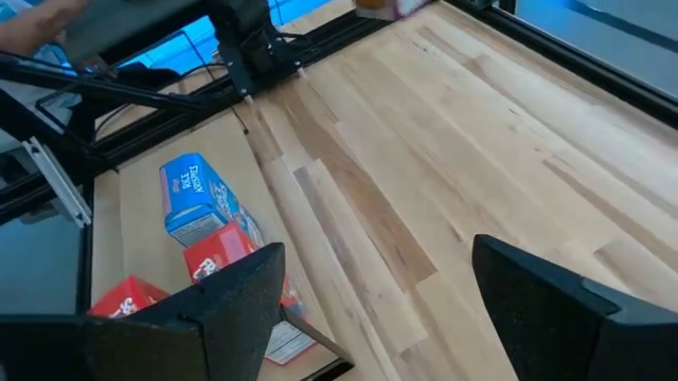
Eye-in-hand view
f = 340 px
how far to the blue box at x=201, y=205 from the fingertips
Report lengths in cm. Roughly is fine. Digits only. 20
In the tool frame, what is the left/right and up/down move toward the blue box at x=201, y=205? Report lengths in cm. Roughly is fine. 12 left and 5 down
